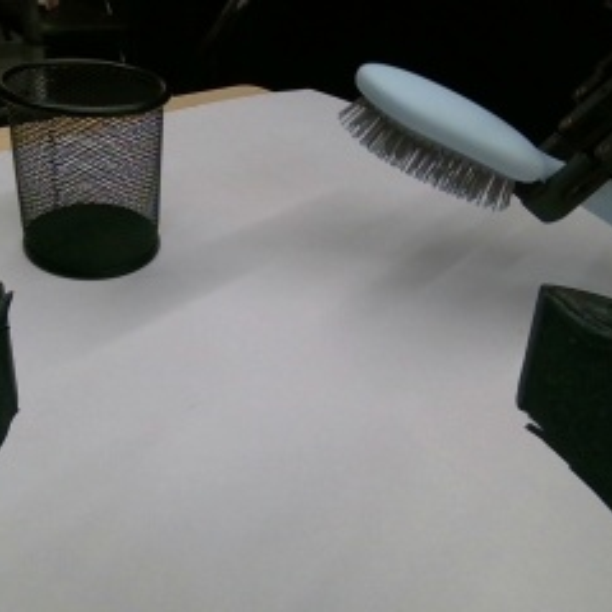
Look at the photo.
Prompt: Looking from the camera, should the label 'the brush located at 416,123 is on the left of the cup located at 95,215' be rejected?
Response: yes

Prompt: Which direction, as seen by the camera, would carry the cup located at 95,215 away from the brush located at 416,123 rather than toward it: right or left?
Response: left

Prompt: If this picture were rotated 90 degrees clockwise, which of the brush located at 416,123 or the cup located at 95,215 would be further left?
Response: the cup

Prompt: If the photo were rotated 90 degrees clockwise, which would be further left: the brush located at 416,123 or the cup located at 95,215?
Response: the cup

